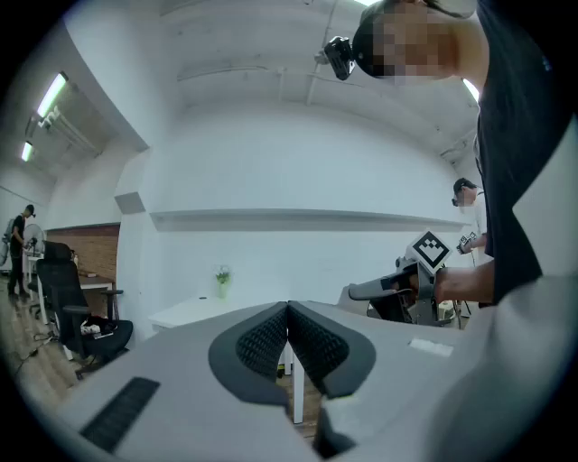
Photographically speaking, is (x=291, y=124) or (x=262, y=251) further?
(x=291, y=124)

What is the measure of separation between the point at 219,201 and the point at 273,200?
1.524 ft

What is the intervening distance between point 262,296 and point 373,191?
1.504m

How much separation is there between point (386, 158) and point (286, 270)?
1832 millimetres

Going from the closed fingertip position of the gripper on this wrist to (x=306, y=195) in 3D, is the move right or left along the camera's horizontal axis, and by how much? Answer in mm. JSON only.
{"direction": "right", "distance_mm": 147}

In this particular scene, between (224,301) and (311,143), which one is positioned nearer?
(224,301)

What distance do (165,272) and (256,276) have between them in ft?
3.036

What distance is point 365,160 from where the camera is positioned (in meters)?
1.340

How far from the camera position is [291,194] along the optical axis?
1.151 m

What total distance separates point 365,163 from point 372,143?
18.03 inches

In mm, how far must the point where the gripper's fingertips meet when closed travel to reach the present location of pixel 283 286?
1133

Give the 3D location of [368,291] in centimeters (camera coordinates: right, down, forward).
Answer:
(13.8, 10.3, 20.5)

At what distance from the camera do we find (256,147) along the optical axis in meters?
1.207

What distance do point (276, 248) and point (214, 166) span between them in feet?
3.214

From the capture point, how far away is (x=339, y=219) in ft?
4.383

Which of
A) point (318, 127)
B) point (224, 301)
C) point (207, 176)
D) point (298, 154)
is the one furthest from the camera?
point (318, 127)

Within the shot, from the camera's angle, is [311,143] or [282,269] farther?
[311,143]

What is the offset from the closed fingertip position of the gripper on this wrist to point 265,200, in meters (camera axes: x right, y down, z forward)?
(-0.207, -0.314, 1.005)

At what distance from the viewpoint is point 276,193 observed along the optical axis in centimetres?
113.8

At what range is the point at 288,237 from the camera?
4.070ft

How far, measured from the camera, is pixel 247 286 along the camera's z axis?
1119 millimetres

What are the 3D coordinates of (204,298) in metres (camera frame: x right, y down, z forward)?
(-0.703, 0.556, 0.966)

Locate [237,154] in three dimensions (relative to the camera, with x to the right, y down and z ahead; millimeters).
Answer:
(-492, -748, 1173)

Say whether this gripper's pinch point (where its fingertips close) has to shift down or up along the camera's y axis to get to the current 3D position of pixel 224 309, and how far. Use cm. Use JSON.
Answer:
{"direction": "down", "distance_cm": 46.8}

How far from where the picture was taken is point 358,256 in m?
1.289

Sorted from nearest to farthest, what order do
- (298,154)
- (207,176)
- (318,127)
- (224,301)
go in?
(224,301)
(207,176)
(298,154)
(318,127)

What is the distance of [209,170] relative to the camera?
3.656 feet
